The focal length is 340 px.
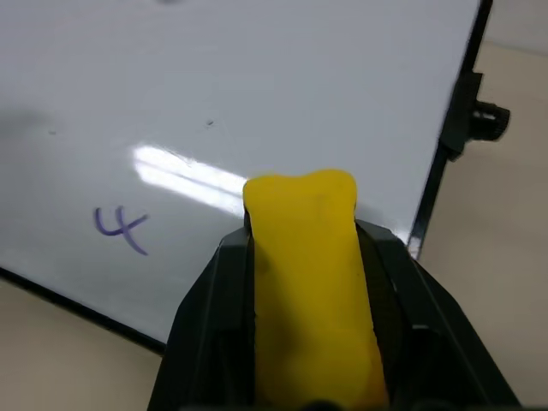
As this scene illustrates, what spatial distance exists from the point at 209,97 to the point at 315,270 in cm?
8.5

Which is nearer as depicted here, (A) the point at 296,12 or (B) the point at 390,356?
(B) the point at 390,356

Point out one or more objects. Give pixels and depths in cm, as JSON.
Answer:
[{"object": "squiggle", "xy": [121, 229], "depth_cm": 11.9}, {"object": "eraser", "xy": [310, 292], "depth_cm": 8.7}]

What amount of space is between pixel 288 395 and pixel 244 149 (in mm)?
83

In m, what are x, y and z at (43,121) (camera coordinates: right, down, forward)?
(-0.094, -0.035, 0.139)

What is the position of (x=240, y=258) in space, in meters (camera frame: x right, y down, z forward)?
(-0.007, 0.012, 0.079)

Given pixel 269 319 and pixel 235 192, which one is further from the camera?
pixel 235 192

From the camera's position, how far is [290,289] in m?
0.09

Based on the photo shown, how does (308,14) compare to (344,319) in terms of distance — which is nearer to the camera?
(344,319)

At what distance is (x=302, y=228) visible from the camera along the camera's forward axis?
0.315 ft

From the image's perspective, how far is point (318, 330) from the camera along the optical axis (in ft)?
0.27

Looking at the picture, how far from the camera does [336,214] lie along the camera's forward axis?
0.10m

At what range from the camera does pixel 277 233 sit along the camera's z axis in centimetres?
9.6

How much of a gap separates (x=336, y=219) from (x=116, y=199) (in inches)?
3.15

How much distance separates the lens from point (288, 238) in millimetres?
95

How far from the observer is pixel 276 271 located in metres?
0.09

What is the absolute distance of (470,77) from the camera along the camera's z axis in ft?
0.42

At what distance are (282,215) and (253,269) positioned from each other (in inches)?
0.85
